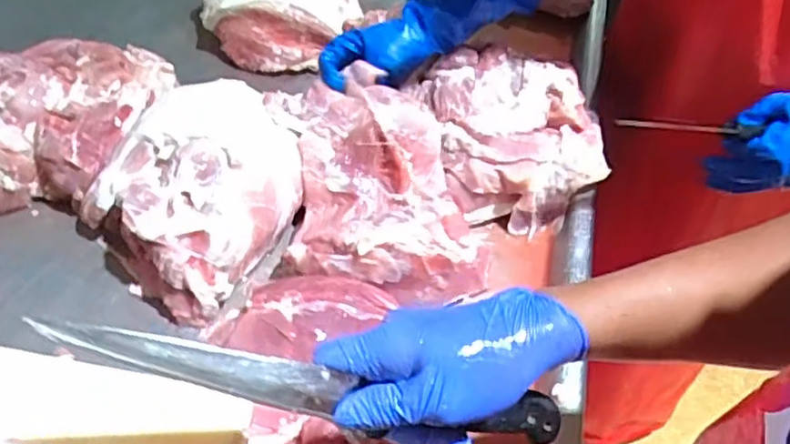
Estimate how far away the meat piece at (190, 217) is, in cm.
72.1
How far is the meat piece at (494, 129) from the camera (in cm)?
80.0
